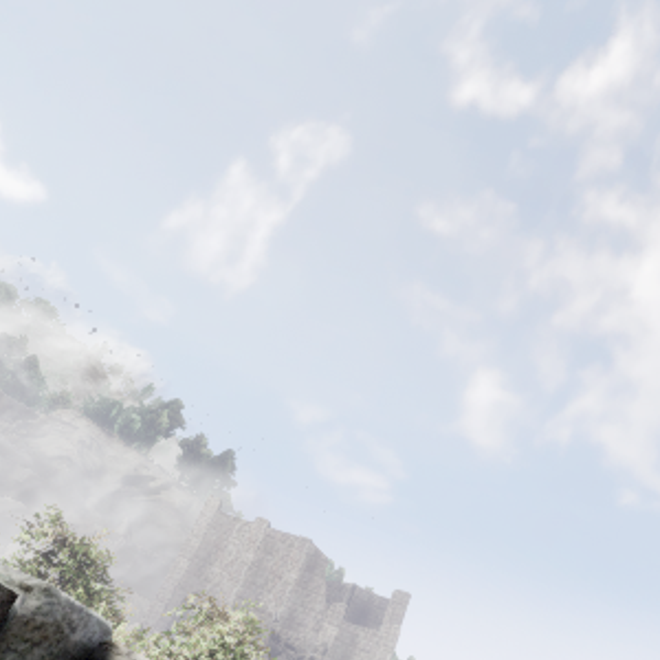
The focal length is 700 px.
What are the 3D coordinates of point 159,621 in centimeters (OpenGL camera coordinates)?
(-1422, -2499, -6080)

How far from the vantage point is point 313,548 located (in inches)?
2517

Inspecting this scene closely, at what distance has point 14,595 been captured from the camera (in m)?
3.05

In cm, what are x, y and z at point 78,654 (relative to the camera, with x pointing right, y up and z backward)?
(-115, -151, -333)

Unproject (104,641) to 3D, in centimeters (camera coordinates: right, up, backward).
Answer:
(-107, -152, -347)

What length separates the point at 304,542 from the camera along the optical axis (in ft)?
210

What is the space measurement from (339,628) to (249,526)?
12.0 metres

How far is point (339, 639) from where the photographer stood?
5992 cm

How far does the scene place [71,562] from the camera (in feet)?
37.7

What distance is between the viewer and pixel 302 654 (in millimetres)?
52384

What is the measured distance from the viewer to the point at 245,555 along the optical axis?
6328 centimetres

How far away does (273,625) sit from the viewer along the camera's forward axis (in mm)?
56725

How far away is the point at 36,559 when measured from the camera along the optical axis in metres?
11.9
